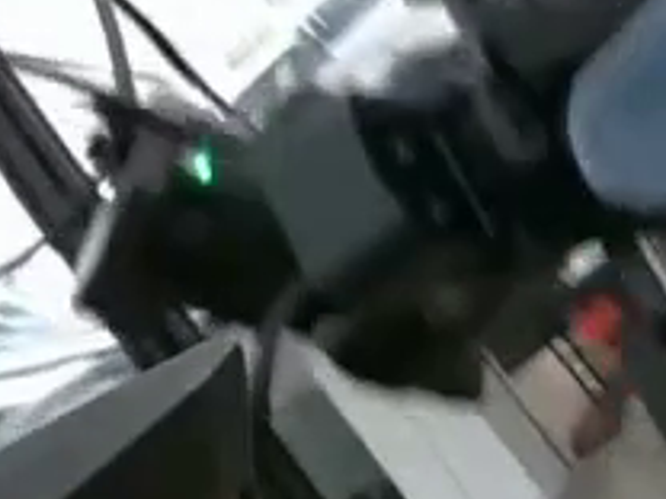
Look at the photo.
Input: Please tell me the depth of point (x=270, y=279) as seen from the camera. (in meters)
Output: roughly 0.322 meters
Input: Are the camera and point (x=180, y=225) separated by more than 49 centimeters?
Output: nope
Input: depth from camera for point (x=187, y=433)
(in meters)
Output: roughly 0.091 meters
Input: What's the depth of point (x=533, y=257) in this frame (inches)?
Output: roughly 11.1 inches
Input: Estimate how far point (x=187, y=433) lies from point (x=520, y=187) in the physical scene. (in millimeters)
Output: roughly 200 millimeters
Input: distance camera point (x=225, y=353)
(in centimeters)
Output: roughly 10.4 centimeters
